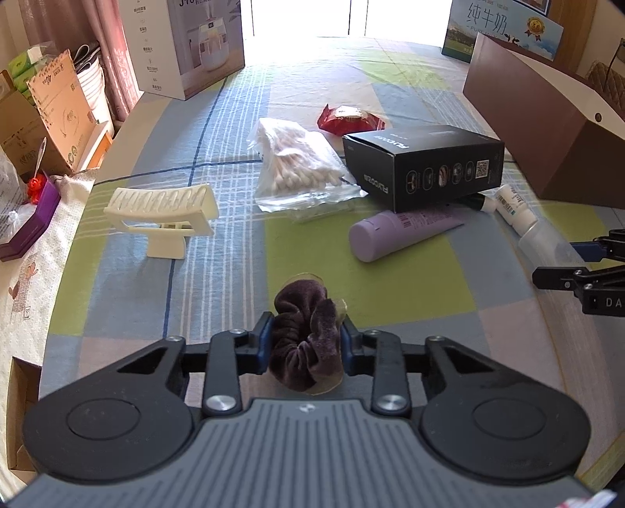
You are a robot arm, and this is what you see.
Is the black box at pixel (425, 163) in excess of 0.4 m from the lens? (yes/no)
no
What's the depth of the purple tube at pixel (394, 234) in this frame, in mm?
196 mm, roughly.
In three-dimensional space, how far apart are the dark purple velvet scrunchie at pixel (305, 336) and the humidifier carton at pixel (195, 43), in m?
approx 0.390 m
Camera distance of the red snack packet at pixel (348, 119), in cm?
27.6 cm or so.
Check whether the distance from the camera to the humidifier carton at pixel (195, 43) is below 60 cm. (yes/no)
yes
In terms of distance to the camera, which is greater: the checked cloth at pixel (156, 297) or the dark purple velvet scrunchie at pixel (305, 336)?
Looks like the checked cloth.
